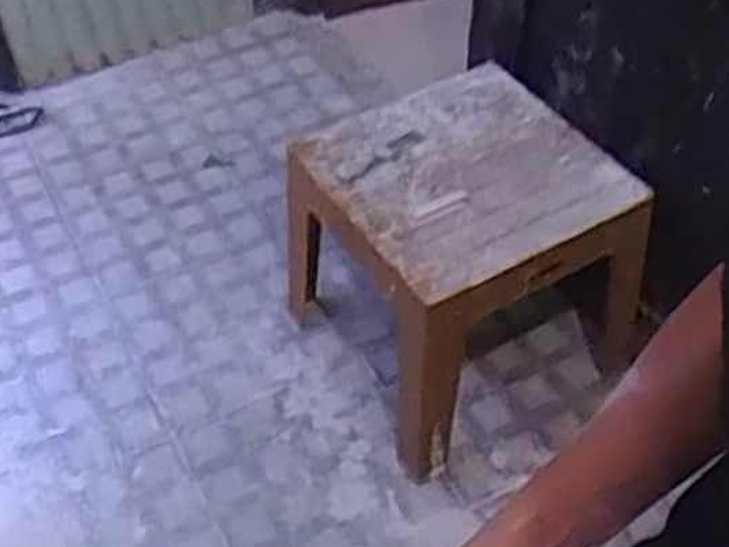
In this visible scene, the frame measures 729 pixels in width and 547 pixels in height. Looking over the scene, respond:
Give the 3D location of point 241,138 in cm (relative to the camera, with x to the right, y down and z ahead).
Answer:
(-29.9, -32.7, 235.8)

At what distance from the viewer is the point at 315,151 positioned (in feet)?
5.33

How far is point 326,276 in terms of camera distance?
2.00 m

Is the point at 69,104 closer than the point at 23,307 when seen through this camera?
No

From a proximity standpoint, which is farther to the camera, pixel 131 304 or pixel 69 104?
pixel 69 104

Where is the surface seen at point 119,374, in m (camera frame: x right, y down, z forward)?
(-0.483, 0.198, 1.907)

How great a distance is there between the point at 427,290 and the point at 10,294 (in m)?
1.04

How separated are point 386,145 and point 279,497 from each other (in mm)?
643

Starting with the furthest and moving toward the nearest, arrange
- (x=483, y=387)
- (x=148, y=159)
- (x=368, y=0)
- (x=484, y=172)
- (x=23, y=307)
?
(x=368, y=0), (x=148, y=159), (x=23, y=307), (x=483, y=387), (x=484, y=172)

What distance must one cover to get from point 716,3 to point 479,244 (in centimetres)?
47.2

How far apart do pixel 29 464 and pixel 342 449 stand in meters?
0.57

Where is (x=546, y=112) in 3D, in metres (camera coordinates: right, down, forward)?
(0.315, -0.279, 1.697)

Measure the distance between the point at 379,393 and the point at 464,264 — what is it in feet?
1.57

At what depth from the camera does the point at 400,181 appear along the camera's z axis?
5.236 feet

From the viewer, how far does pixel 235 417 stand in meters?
1.84

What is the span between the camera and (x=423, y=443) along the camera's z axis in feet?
5.57

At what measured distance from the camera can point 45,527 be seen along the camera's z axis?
167.5cm

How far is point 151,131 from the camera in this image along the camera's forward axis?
7.704ft

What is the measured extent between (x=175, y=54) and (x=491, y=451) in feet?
4.52

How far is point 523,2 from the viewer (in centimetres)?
164.1

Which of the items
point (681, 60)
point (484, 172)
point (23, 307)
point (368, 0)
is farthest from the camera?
point (368, 0)

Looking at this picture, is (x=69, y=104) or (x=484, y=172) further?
(x=69, y=104)

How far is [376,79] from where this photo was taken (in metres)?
2.64
